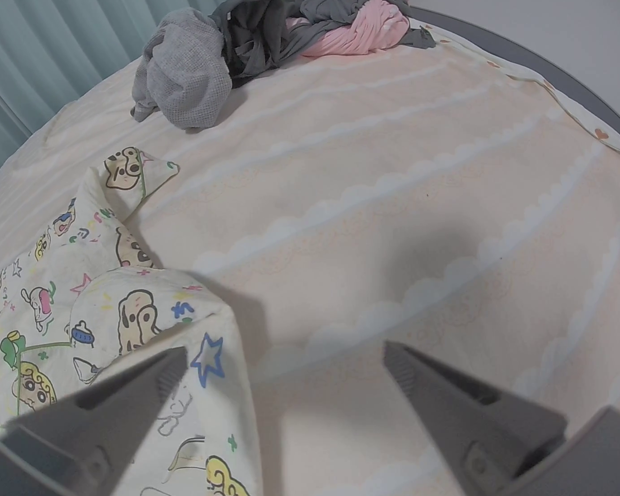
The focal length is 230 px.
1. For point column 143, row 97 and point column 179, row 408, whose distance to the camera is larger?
point column 143, row 97
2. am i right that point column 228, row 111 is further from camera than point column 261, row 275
yes
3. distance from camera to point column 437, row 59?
10.9 in
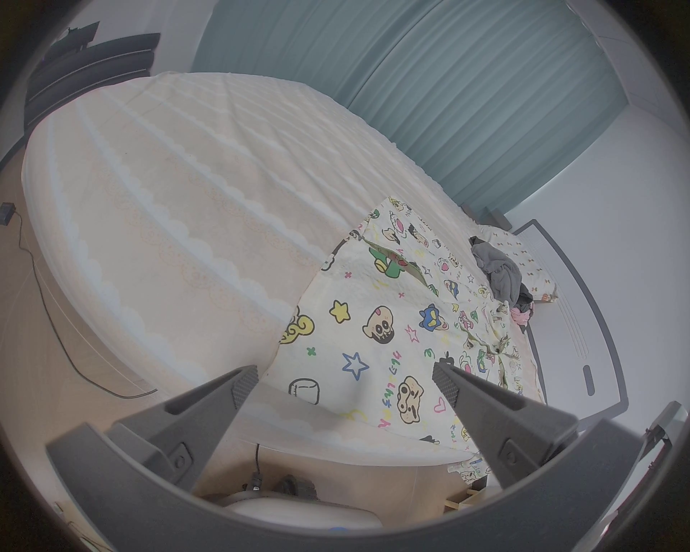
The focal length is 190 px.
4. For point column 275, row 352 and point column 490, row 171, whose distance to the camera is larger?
point column 490, row 171
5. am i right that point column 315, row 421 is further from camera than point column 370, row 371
no
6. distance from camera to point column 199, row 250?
5.1 in
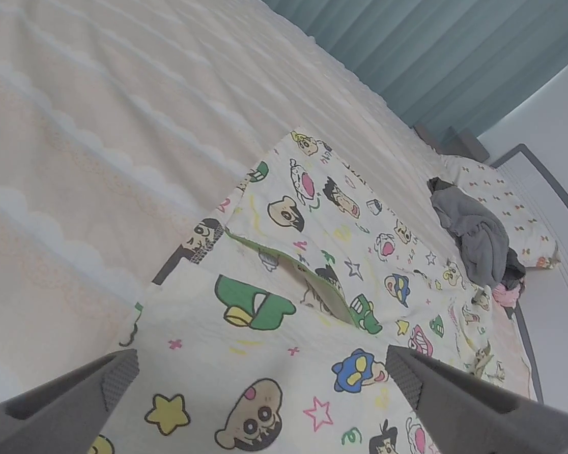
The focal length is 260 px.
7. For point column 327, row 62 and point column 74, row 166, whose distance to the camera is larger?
point column 327, row 62
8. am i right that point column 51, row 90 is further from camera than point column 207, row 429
yes
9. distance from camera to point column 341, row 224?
11.5 in
